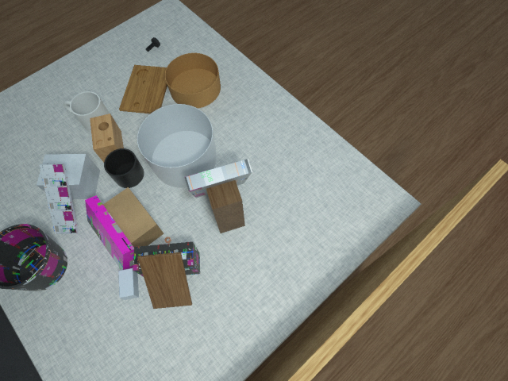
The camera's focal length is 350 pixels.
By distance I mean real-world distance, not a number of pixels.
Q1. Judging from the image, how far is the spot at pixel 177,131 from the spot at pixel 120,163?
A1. 16.4 centimeters

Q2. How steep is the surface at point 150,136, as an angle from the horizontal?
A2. 88°

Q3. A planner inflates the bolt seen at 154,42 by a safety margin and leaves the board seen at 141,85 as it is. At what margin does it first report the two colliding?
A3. 5.1 centimeters

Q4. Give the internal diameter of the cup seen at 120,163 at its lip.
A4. 6.8 centimeters

